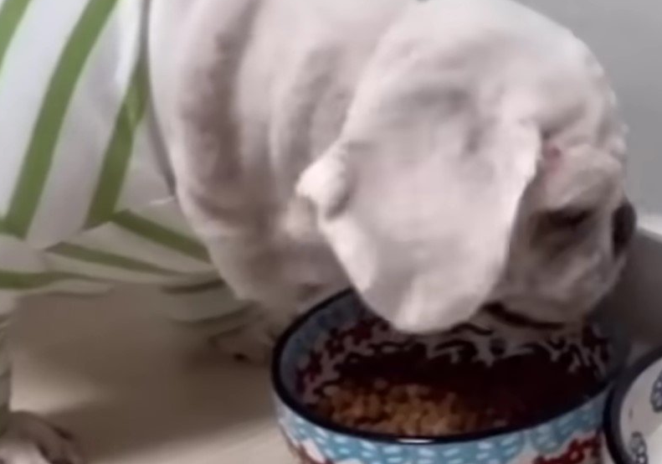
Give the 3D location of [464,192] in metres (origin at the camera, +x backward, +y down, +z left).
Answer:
(-0.71, -0.02, -0.07)

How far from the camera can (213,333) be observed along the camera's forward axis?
1114mm

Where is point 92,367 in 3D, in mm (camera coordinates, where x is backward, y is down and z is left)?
(-1132, 105, 184)

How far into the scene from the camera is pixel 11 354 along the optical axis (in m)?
1.16

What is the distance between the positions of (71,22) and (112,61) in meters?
0.03

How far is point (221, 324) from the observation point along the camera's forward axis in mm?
1105

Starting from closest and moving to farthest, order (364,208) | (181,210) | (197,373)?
(364,208)
(181,210)
(197,373)

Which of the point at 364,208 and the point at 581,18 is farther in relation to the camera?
the point at 581,18

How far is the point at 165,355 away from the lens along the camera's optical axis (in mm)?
1140

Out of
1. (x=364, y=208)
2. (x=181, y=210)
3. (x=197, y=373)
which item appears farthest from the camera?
(x=197, y=373)

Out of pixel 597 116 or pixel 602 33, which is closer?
pixel 597 116

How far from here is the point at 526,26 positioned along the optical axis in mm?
783

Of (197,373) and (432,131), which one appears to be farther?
(197,373)

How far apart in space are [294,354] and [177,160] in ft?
0.60

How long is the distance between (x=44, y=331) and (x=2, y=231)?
0.35 meters

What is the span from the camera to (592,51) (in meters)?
1.01

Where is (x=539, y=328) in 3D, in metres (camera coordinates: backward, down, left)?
(-0.89, 0.06, -0.13)

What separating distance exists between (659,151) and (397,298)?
349 millimetres

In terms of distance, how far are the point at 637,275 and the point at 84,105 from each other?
42 cm

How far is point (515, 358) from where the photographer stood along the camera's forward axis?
3.20ft

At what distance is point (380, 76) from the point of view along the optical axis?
754 millimetres

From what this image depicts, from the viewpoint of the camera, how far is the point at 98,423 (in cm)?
105

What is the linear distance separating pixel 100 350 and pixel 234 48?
41 cm
